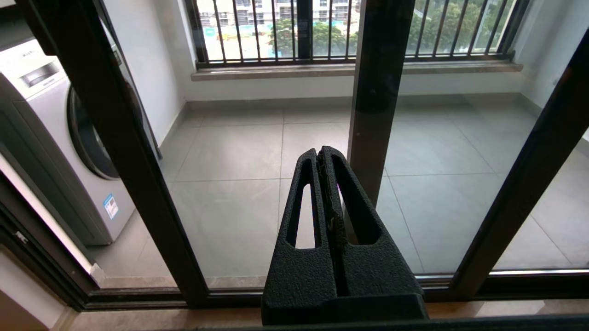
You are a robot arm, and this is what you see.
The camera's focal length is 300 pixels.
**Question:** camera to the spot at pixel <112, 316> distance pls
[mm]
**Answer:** roughly 1094 millimetres

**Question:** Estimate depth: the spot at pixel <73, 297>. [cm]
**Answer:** roughly 107.8 centimetres

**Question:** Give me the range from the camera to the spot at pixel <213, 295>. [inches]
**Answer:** roughly 42.8 inches

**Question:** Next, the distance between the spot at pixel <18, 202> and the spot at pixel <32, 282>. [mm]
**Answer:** roughly 263 millimetres

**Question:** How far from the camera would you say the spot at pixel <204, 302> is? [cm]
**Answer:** roughly 109.8 centimetres

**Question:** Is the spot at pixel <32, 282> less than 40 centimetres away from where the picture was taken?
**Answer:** nope

